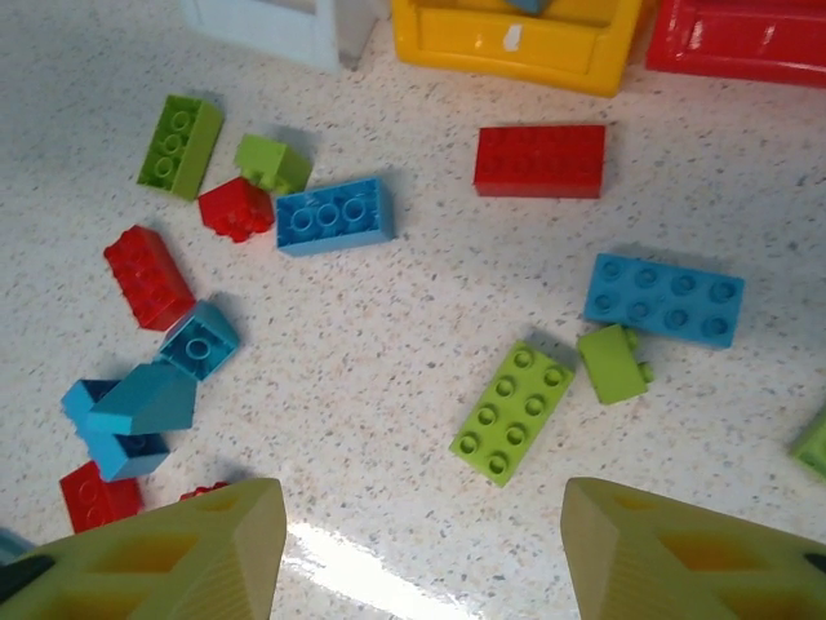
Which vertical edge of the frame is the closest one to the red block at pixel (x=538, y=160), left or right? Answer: right
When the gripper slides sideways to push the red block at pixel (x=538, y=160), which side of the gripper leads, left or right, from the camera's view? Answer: right
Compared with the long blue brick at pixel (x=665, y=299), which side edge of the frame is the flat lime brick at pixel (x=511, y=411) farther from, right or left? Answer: right
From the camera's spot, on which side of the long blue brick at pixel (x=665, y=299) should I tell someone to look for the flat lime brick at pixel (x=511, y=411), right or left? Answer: left
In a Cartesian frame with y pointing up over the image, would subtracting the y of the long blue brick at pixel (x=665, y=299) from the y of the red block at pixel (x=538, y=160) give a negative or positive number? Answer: positive
